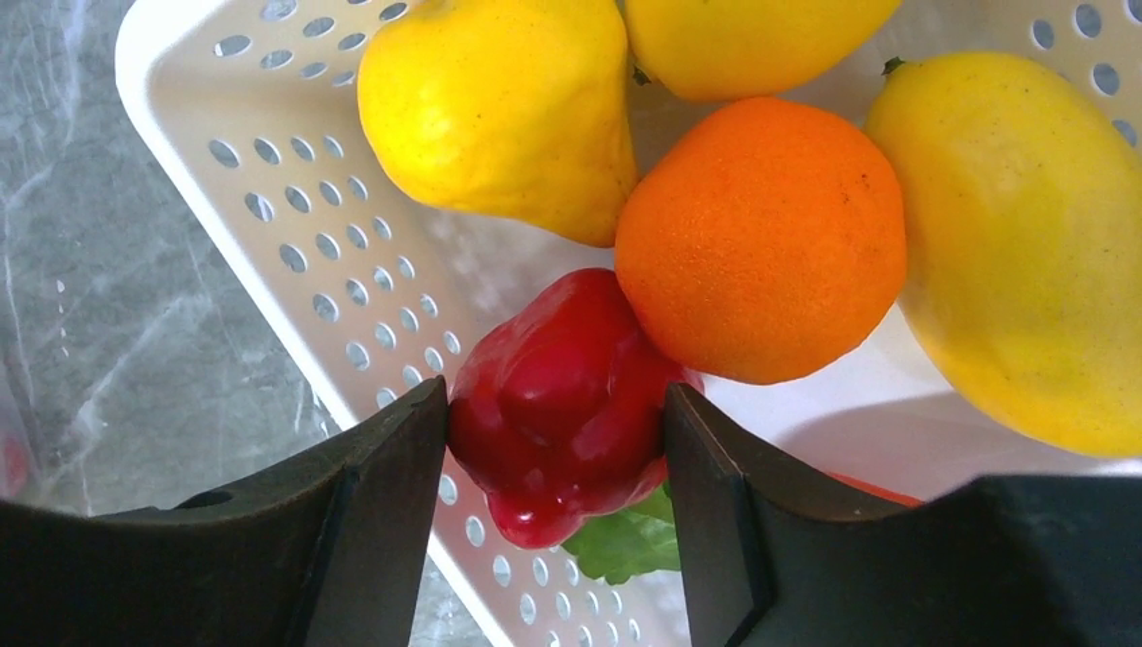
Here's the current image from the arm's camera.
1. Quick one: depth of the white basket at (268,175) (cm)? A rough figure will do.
15 cm
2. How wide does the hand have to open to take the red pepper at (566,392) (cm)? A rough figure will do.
6 cm
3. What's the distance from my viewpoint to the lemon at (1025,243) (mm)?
139 mm
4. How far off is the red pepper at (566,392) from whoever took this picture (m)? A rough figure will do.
0.13 m
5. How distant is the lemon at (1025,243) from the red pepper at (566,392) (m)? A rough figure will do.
0.12 m
